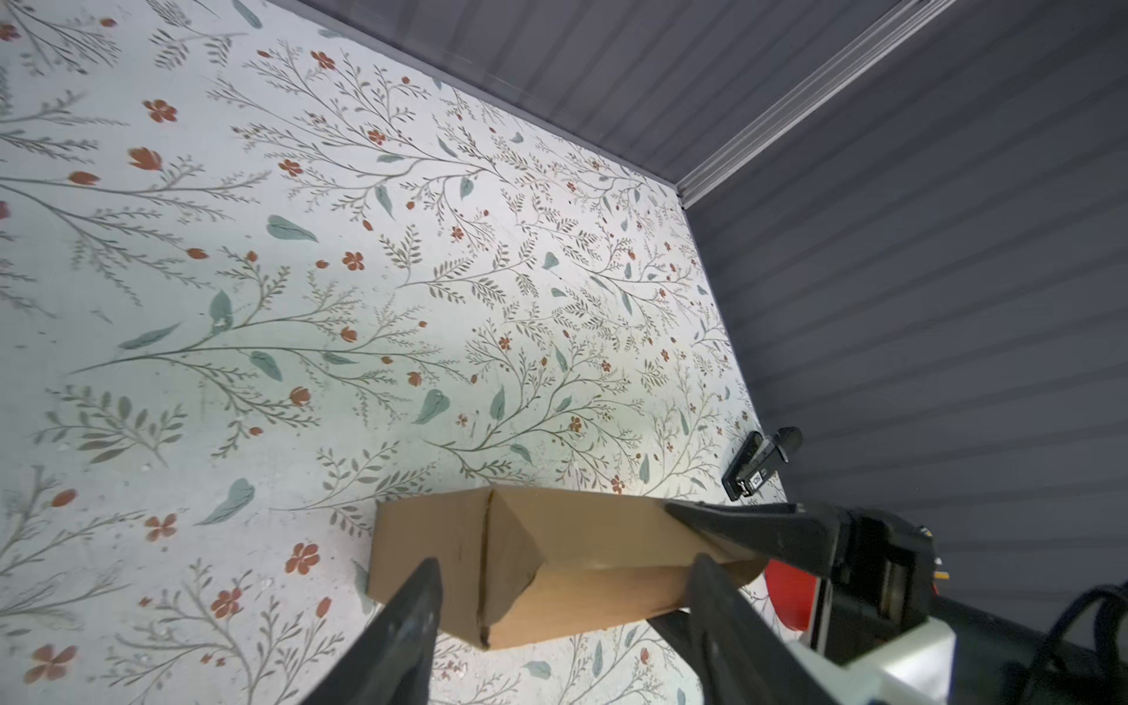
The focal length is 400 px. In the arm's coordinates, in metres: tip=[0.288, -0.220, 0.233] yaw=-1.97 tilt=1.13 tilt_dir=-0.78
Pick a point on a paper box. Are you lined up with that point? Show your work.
Paper box: at (554, 561)
Where the gripper would land, going straight down: (347, 591)
Offset right in the image: about 0.017 m
Offset up in the image: about 0.005 m
Image right, in the arm's axes = (cos(yaw), sin(yaw)) = (cos(-1.97), sin(-1.97)) = (-0.389, -0.921)
Image up, in the arm's axes = (-sin(yaw), cos(yaw)) = (0.921, -0.389)
Move = offset right * image right + offset up * image up = 0.017 * (-0.389, -0.921) + 0.005 * (0.921, -0.389) = (-0.002, -0.018) m
New position = tip + move = (0.288, -0.220) + (-0.002, -0.018) = (0.286, -0.238) m
Length of the move = sqrt((-0.002)^2 + (-0.018)^2) = 0.018 m
Lined up (within 0.02 m)? 0.018 < 0.02, so yes
